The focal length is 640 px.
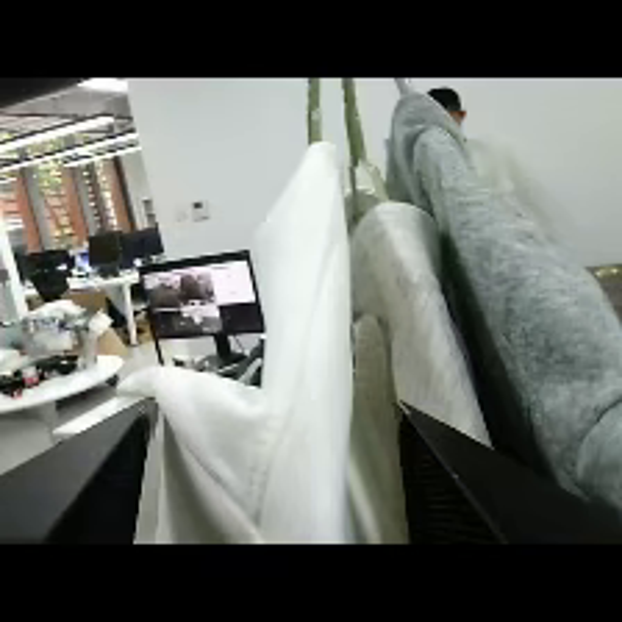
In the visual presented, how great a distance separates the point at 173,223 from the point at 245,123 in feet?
1.955

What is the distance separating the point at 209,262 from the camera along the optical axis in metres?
2.013

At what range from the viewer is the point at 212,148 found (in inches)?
119.67

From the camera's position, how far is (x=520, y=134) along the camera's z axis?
2425 mm

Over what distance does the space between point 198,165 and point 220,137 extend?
170mm

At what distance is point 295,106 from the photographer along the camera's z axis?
2879 millimetres

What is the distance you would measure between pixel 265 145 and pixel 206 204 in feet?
1.298

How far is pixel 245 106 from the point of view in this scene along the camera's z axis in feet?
9.695

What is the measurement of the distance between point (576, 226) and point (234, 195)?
1.494m

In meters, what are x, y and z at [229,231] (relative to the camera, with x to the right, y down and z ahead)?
(-0.198, -0.549, 3.079)

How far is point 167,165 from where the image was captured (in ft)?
10.205

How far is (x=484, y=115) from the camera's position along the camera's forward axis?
2.454 m

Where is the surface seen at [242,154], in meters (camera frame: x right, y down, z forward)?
(-0.127, -0.902, 2.999)

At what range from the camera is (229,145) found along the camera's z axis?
301.2cm

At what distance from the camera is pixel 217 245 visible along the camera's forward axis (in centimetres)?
311.1

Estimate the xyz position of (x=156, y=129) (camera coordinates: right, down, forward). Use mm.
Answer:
(-549, -1050, 3091)

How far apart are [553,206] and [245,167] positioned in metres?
1.364
